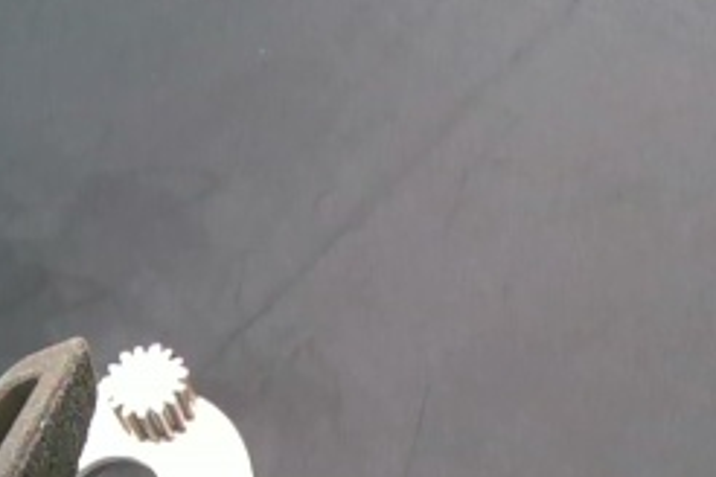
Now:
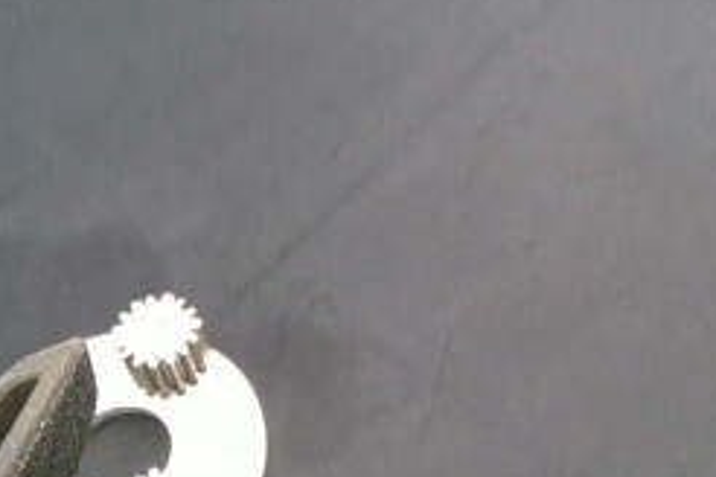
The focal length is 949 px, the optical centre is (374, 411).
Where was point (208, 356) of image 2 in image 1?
[195, 404]
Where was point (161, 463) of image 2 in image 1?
out of view
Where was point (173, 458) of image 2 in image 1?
out of view
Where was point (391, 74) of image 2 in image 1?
[369, 125]
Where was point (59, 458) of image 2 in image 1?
on the gripper
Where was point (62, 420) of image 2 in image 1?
on the gripper
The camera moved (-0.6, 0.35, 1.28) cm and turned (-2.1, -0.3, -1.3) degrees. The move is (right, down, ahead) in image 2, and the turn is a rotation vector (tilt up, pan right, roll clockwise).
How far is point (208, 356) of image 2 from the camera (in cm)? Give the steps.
In image 1: (195, 404)
Lens distortion: small
Corrected for the turn = (195, 404) rotated by (2.1, 0.3, 1.3) degrees = (201, 365)
Parallax in y = 365 − 356 = 9 px, too small to triangulate
Depth by eye ≈ 45.7 cm
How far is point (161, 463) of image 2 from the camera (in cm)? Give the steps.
In image 1: out of view, so can't triangulate
Depth by eye ≈ 44.6 cm
